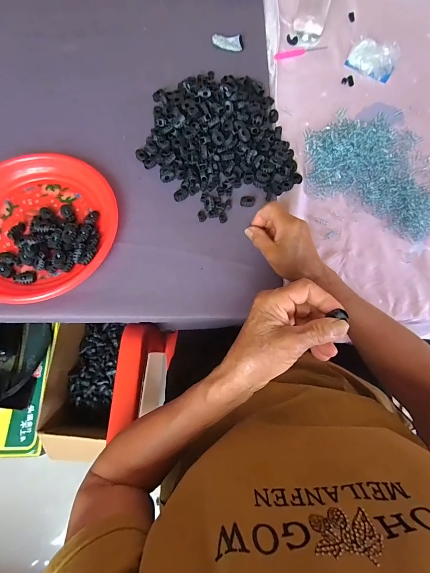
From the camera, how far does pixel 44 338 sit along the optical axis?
32.62 inches

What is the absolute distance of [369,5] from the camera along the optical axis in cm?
64.0

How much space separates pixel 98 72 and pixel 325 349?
0.630 meters

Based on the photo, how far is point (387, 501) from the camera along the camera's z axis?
0.206 metres

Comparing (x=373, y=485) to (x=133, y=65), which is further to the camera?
(x=133, y=65)

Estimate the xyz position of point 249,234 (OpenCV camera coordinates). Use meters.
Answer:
(0.047, -0.070, 0.410)

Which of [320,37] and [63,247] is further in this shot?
[320,37]

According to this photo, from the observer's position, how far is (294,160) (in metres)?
0.493

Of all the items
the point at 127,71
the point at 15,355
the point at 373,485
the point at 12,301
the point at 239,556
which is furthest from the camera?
the point at 15,355

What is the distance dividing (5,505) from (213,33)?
1.321 metres

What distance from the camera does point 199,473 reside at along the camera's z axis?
0.238 metres

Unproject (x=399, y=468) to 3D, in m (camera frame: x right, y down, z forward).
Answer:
(0.141, 0.139, 0.232)

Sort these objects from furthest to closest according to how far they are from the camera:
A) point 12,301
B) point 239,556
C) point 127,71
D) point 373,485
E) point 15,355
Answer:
point 15,355
point 127,71
point 12,301
point 373,485
point 239,556

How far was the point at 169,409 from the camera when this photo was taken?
28.9 cm

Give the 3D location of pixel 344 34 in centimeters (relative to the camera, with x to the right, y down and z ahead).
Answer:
(25.7, -50.2, 60.6)

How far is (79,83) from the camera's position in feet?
1.886

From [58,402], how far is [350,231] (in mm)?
760

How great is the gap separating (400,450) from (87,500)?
27.8 cm

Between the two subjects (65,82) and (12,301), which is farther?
(65,82)

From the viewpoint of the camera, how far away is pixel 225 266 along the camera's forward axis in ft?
1.419

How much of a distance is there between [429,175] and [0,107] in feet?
2.552

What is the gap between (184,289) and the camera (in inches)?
16.88

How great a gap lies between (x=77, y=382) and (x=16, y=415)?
0.520ft
